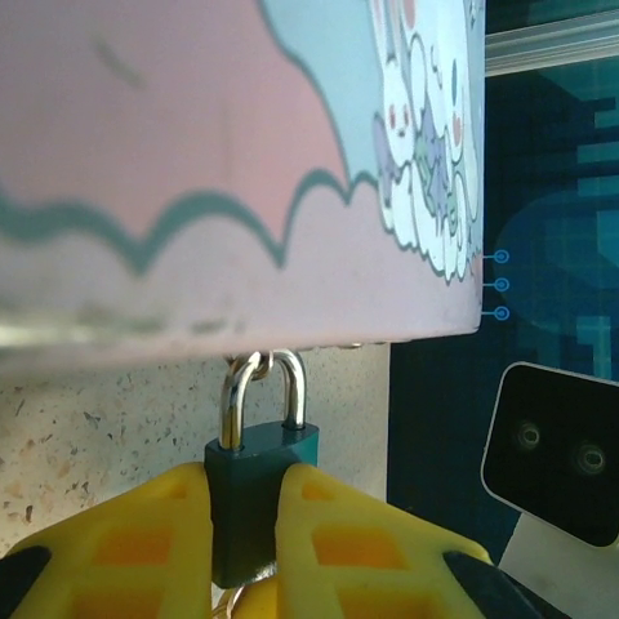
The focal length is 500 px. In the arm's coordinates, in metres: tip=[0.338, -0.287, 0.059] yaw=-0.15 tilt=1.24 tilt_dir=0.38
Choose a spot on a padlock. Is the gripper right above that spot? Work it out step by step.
Padlock: pixel (246, 461)
Going straight down, the gripper lands at: (44, 463)
Offset right in the picture ≈ -0.008 m (as if seen from straight overhead; perspective puts the point's pixel right of the landing spot)
Offset up in the picture ≈ 0.009 m
Picture right, in the arm's axes = (cos(yaw), sin(yaw)) = (cos(-0.15), sin(-0.15)) = (0.989, -0.149)
Picture up, in the arm's axes = (-sin(yaw), cos(yaw)) = (0.149, 0.989)
Move = offset right × picture right + offset up × picture up = -0.008 × (0.989, -0.149) + 0.009 × (0.149, 0.989) = (-0.007, 0.010) m
New position = tip + move = (0.338, -0.287) + (-0.007, 0.010) = (0.331, -0.277) m
Length of the move = √((-0.007)² + 0.010²) = 0.012 m
Lined up (within 0.02 m)? 0.012 < 0.02, so yes
